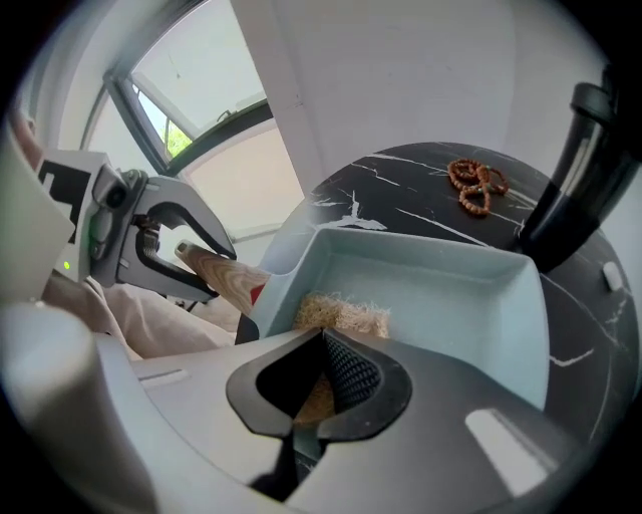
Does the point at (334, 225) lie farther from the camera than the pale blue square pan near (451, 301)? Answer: yes
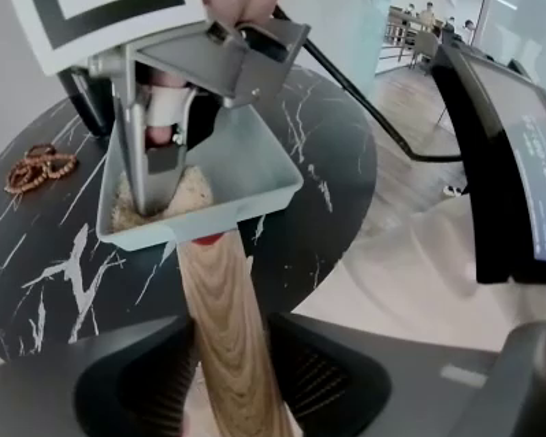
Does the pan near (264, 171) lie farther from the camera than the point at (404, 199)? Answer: no
